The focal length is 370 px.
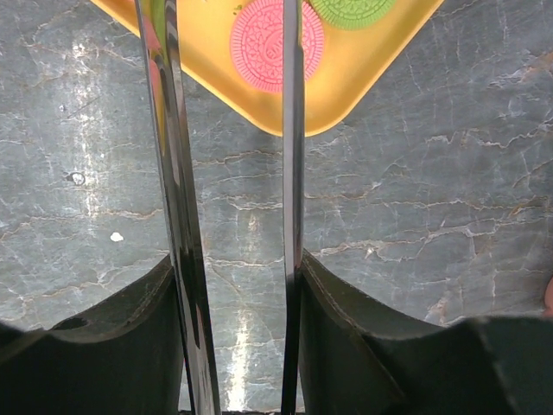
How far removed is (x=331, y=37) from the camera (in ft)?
0.60

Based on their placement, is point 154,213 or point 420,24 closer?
point 420,24

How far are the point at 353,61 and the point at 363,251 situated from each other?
11.5 cm

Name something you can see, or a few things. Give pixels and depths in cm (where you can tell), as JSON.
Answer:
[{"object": "yellow tray", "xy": [364, 82], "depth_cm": 18.7}, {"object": "pink macaron", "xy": [264, 39], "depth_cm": 17.5}, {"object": "green macaron", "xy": [353, 7]}]

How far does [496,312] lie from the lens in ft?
0.91

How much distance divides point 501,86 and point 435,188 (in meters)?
0.06

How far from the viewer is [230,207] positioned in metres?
0.22

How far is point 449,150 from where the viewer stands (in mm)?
223

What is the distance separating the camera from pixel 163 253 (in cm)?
22.5

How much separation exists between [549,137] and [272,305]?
194 mm

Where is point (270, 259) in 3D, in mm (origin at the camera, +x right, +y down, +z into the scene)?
(-5, 33, 237)

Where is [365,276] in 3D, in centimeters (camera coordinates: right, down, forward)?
(5.9, 4.6, 25.2)

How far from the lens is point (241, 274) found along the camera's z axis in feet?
0.78

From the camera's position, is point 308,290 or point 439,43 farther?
point 439,43

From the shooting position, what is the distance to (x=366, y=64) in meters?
0.19

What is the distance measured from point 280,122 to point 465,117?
0.346 ft

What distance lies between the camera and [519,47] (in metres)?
0.20

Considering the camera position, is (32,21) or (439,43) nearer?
(32,21)
